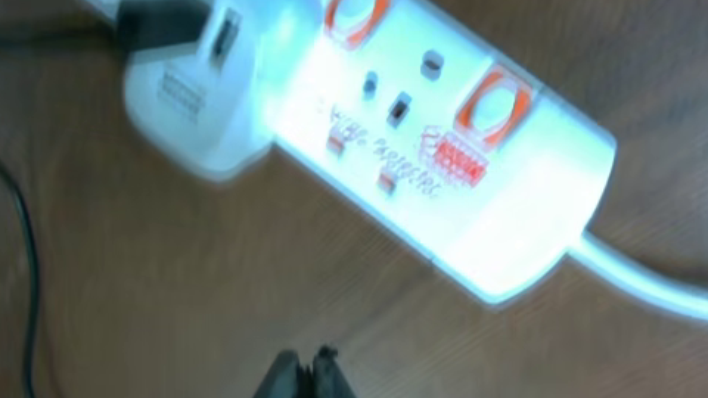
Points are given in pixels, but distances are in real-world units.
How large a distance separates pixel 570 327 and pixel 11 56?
11.48 inches

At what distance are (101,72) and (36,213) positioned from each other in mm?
100

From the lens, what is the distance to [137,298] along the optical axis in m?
0.257

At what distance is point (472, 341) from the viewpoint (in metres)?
0.215

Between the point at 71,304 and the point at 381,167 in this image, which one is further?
the point at 71,304

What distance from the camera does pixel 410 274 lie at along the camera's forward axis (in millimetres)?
212

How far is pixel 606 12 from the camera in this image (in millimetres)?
165

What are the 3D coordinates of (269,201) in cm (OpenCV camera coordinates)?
(-3.9, 0.1, 21.7)

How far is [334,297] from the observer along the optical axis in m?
0.225

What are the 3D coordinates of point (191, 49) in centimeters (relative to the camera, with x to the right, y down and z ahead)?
(-4.8, -4.4, 13.7)

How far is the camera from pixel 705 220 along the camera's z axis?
0.584ft

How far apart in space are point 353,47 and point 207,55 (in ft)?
0.158

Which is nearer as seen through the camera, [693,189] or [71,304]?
[693,189]

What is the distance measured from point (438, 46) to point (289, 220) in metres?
0.102

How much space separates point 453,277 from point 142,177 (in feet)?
0.511

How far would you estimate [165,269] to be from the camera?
0.246 meters

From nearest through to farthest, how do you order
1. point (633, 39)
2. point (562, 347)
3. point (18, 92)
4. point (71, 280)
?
point (633, 39)
point (562, 347)
point (18, 92)
point (71, 280)

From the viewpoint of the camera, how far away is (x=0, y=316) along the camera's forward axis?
0.967 feet

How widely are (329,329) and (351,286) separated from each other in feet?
0.090

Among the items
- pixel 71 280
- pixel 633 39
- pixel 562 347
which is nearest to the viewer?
pixel 633 39

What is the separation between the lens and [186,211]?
9.08 inches

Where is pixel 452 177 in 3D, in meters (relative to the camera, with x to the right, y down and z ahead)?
(0.033, -0.007, 0.167)

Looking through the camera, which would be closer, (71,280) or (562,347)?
(562,347)
